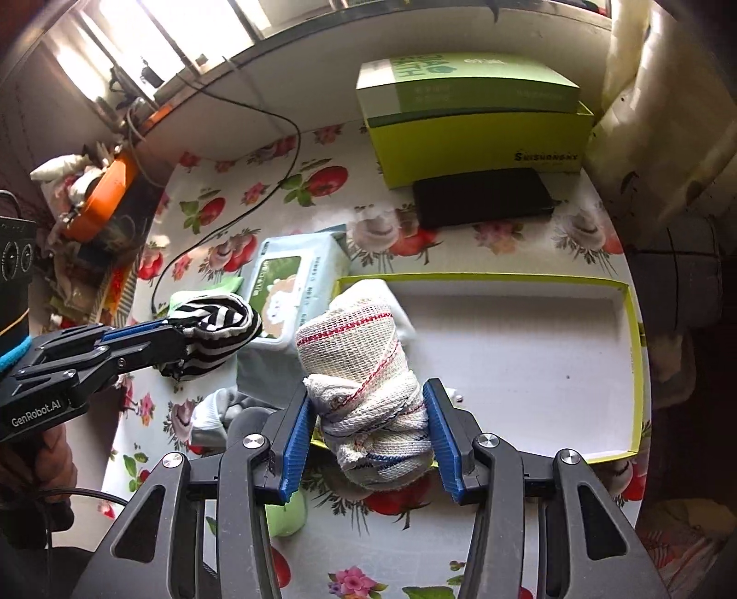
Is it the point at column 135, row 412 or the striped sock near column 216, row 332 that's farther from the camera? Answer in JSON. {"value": "point at column 135, row 412"}
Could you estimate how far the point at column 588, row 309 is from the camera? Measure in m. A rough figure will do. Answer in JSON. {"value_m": 0.21}
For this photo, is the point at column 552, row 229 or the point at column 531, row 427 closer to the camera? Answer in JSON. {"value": "point at column 531, row 427"}
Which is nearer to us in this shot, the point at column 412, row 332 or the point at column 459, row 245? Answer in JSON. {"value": "point at column 412, row 332"}
